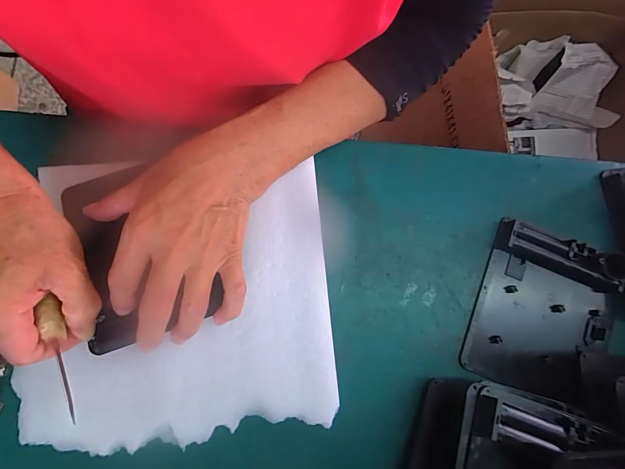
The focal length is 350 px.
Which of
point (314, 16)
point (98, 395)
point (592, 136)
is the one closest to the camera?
point (314, 16)

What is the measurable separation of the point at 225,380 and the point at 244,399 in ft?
0.065

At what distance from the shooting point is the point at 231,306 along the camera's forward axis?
9.47 inches

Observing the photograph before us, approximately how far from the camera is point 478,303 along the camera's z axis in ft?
0.972

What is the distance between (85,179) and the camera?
27.9 centimetres

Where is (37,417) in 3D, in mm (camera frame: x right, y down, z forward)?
(-201, 133, 250)

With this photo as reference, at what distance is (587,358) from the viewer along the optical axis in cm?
28.8

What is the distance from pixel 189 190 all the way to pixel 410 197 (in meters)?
0.185

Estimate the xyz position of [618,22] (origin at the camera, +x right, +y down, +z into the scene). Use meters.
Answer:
(0.592, -0.412, 0.708)

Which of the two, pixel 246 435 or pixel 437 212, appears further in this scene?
pixel 437 212

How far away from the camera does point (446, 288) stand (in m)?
0.298

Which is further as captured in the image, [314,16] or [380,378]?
[380,378]

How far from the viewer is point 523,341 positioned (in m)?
0.290

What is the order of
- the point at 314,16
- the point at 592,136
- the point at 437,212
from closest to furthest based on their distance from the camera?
the point at 314,16, the point at 437,212, the point at 592,136

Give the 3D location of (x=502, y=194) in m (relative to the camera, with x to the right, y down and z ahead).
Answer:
(0.166, -0.035, 0.317)

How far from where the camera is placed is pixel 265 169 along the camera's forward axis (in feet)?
0.819

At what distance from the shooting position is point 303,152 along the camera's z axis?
26.3 cm

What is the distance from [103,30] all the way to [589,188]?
15.25 inches

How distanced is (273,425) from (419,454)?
0.367ft

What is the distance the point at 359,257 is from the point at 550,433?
168 millimetres

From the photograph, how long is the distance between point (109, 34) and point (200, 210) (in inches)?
4.37

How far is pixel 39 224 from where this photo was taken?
0.701ft

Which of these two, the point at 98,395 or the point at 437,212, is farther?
the point at 437,212
